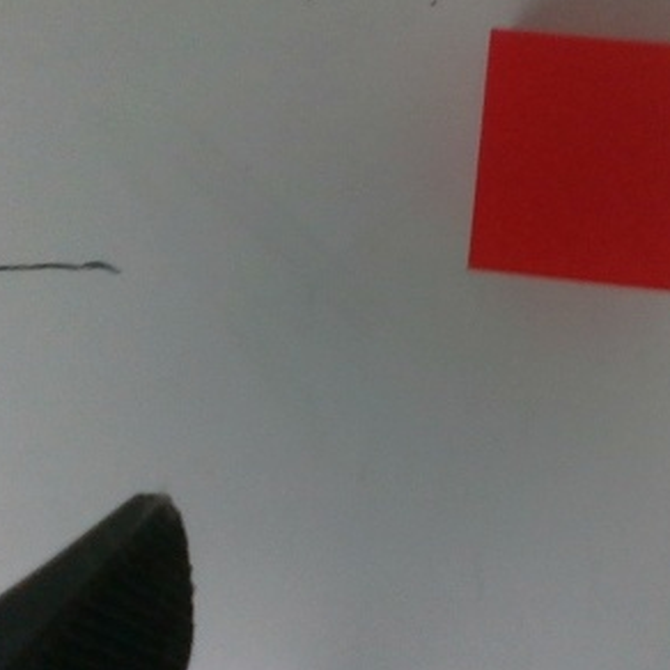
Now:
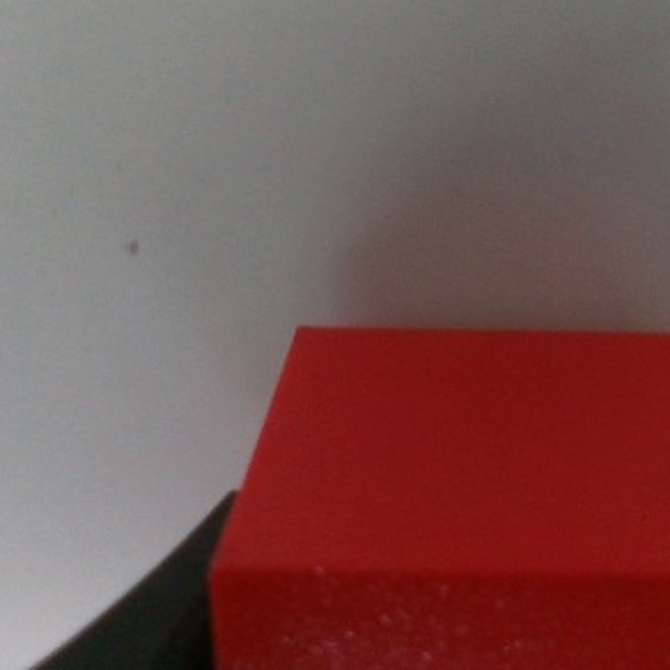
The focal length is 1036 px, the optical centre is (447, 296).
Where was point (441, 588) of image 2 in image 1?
[593, 97]
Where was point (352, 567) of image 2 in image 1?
[556, 83]
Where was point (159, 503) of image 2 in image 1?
[413, 184]
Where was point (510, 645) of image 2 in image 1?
[618, 132]
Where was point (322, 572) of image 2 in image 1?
[543, 81]
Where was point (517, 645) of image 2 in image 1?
[621, 132]
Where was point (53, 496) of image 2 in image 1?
[356, 172]
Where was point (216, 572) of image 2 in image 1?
on the gripper
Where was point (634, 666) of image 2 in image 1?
out of view
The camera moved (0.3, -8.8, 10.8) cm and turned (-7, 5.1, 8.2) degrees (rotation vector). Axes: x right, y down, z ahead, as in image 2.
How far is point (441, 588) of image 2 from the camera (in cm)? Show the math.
In image 1: (593, 97)
Lens distortion: small
With the camera's turn undone = (593, 97) rotated by (7, -5.1, -8.2) degrees = (464, -49)
Shift in y = -49 - 588 = -637 px
Pixels from centre = -49 - 296 = -345 px
Depth = (focal length · move down - pixels from centre · move ahead) / shift = (1036 · (-8.8) - (-345) · 10.8) / (-637) = (-9116.8 - (-3726)) / (-637) = -5390.8 / (-637) = 8.5 cm
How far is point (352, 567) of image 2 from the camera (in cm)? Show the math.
In image 1: (556, 83)
Lens distortion: small
With the camera's turn undone = (556, 83) rotated by (7, -5.1, -8.2) degrees = (424, -59)
Shift in y = -59 - 567 = -626 px
Pixels from centre = -59 - 296 = -355 px
Depth = (focal length · move down - pixels from centre · move ahead) / shift = (1036 · (-8.8) - (-355) · 10.8) / (-626) = (-9116.8 - (-3834)) / (-626) = -5282.8 / (-626) = 8.4 cm
